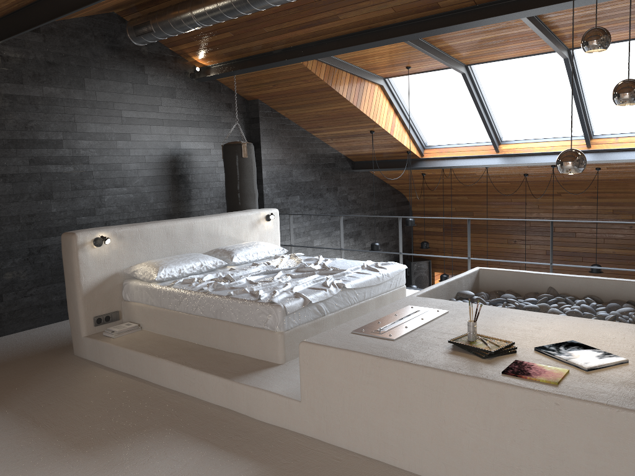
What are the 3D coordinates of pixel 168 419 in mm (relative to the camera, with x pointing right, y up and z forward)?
(-962, -1182, 3561)

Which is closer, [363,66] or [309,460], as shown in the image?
[309,460]

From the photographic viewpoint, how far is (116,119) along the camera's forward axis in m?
6.57

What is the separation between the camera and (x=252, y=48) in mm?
6700

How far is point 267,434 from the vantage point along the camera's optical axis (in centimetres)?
330

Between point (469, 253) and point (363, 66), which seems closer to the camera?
point (469, 253)

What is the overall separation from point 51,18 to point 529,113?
20.6 ft

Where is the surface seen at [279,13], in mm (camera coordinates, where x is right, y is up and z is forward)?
(-405, 2375, 5839)

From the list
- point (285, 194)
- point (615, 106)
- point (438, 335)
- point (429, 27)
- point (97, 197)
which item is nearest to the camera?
point (438, 335)

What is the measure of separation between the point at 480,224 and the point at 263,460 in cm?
902

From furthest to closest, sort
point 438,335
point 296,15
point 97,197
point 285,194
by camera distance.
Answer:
point 285,194 → point 97,197 → point 296,15 → point 438,335

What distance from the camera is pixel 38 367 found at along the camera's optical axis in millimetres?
4642

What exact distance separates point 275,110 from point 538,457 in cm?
695

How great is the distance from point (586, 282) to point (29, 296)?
5438 millimetres

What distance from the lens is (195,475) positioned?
289 centimetres

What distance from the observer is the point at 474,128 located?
863cm

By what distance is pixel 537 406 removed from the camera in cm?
237

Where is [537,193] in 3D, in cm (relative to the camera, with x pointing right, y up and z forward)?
(401, 79, 1000)

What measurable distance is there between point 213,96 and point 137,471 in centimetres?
583

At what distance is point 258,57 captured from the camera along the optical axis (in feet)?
22.6

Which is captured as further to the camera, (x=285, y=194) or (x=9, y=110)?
(x=285, y=194)

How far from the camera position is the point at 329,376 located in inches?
122

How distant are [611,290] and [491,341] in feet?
6.93
